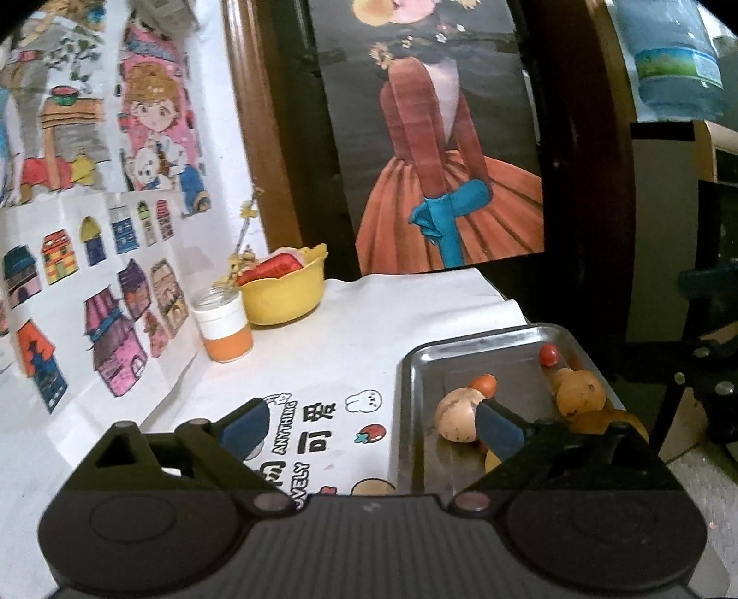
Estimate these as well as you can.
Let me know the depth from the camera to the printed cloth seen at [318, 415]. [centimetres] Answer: 35.9 cm
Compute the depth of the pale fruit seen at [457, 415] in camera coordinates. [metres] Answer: 0.269 m
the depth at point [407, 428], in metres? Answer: 0.298 m
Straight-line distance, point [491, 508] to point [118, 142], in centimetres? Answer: 52.2 cm
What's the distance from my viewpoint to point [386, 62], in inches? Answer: 29.6 in
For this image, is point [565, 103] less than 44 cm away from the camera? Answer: No
